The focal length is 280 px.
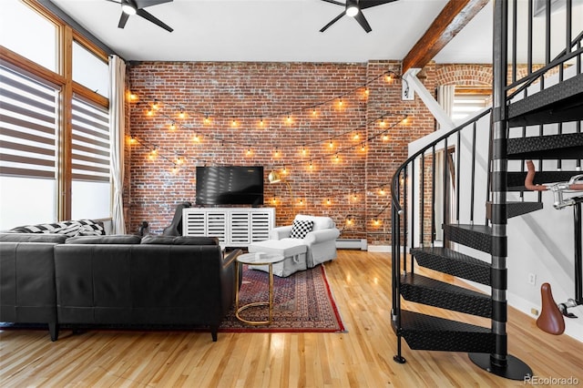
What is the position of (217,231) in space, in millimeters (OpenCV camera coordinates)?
(-1420, 723, 5402)

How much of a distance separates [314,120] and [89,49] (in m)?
4.22

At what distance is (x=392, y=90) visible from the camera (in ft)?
18.8

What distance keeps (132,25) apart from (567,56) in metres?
5.45

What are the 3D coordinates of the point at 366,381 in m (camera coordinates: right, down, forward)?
(0.49, 1.21, 1.83)

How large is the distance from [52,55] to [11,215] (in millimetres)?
2430

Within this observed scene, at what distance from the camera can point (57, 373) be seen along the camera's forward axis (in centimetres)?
190

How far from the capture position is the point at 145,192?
5902mm

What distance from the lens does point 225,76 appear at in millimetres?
5867

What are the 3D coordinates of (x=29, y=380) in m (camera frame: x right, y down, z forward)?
(-1.70, 1.21, 1.83)

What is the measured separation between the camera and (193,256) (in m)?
2.22

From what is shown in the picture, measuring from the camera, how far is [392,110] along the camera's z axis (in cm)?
572

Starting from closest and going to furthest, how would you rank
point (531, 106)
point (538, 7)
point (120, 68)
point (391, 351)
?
1. point (531, 106)
2. point (391, 351)
3. point (538, 7)
4. point (120, 68)

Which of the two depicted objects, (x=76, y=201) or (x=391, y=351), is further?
(x=76, y=201)

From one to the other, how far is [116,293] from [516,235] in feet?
12.5

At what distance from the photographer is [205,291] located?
224 centimetres

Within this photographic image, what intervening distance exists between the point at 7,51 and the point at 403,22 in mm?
5393

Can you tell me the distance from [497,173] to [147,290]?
2782mm

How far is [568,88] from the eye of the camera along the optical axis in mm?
1513

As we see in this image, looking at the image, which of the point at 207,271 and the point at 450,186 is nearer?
the point at 207,271

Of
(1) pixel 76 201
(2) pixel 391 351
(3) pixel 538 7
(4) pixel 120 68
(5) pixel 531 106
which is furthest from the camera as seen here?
(4) pixel 120 68

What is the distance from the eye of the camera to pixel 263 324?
2.57 meters
